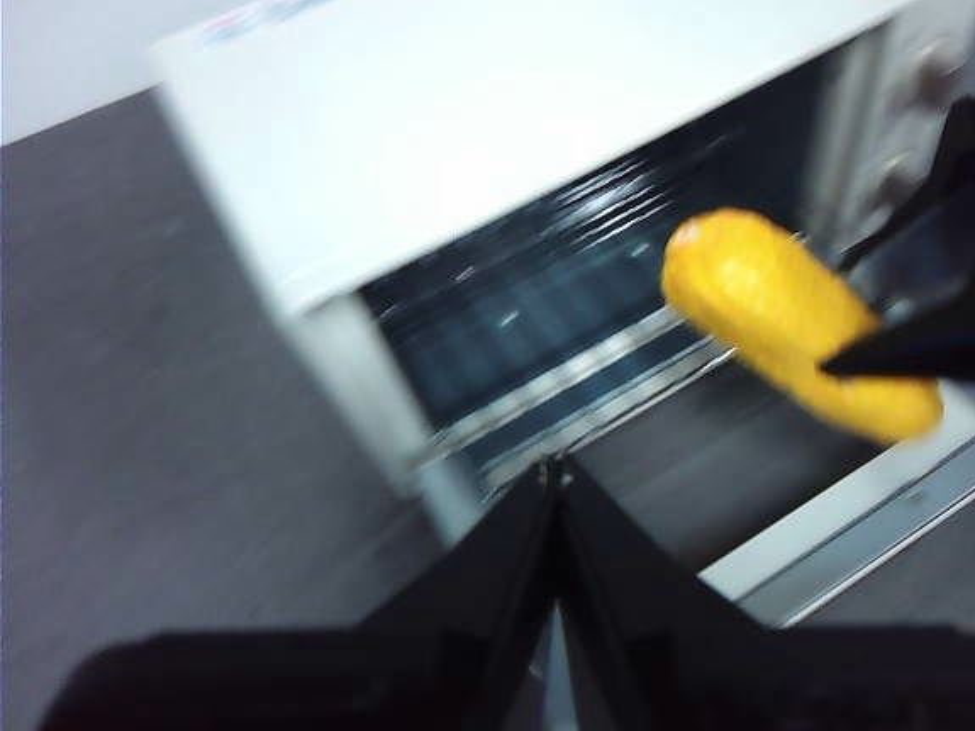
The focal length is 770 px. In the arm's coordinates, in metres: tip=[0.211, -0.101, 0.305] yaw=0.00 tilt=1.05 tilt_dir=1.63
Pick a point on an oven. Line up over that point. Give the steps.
Oven: at (453, 138)
Spot straight below the gripper: below the picture
Offset right in the picture ≈ -0.052 m
Offset up in the picture ≈ 0.211 m
Picture right, in the arm's axes = (cos(yaw), sin(yaw)) = (cos(0.00), sin(0.00)) = (1.000, 0.000)
Picture up, in the arm's axes = (-sin(yaw), cos(yaw)) = (0.000, 1.000)
Move = offset right × picture right + offset up × picture up = -0.052 × (1.000, 0.000) + 0.211 × (0.000, 1.000) = (-0.052, 0.211) m
Target = tip + move = (0.211, -0.101) + (-0.052, 0.211) = (0.159, 0.110) m
Distance to move = √((-0.052)² + 0.211²) = 0.217 m
Already lined up (within 0.02 m)? 0.217 ≥ 0.02, so no
